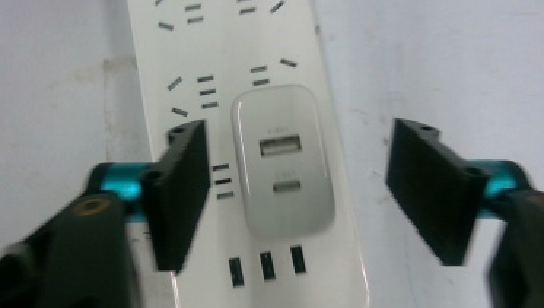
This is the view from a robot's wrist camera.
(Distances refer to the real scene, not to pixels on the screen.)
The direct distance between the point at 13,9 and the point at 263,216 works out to 0.18 m.
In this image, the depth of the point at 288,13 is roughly 0.15 m.
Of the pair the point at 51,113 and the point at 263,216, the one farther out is the point at 51,113.
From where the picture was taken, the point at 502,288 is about 0.06 m away.
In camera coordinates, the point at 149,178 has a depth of 0.08 m.
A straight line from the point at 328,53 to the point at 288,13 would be 0.04 m long.
